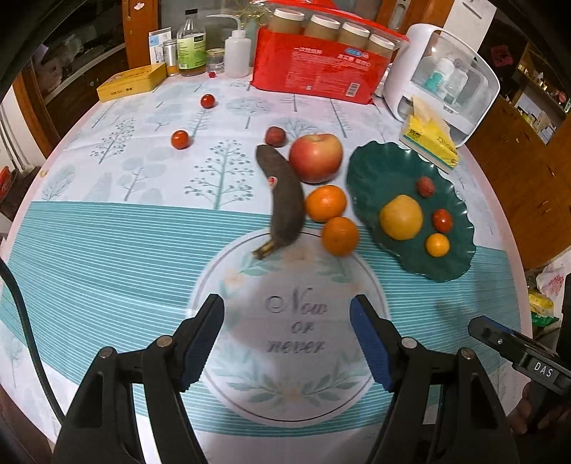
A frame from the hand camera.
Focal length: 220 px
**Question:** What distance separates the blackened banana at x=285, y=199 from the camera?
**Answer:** 22.4 centimeters

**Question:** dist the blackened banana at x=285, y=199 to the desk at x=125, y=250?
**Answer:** 18.7 centimeters

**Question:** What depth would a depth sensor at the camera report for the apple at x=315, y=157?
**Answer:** 23.3 centimeters

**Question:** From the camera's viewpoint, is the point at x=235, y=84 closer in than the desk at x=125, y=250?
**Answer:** no

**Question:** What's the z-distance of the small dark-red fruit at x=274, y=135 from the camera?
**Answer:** 27.9 centimeters

